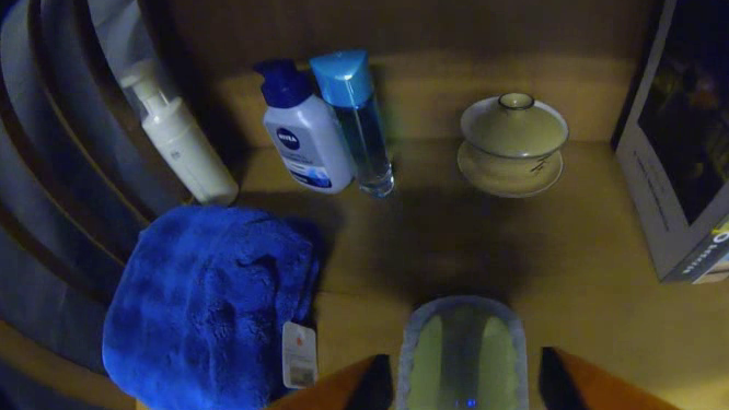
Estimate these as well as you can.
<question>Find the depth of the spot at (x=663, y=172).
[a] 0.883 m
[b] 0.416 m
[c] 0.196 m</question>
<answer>[c]</answer>
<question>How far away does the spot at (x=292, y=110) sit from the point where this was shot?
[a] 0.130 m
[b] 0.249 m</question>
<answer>[b]</answer>
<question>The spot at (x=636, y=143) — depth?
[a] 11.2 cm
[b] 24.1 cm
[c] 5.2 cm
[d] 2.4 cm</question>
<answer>[b]</answer>
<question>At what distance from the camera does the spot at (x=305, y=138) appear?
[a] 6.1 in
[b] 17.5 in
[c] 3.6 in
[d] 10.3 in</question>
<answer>[d]</answer>
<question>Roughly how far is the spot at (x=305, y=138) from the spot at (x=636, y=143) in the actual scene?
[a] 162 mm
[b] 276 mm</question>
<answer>[b]</answer>
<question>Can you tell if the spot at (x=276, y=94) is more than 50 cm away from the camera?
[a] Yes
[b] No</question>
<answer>[b]</answer>
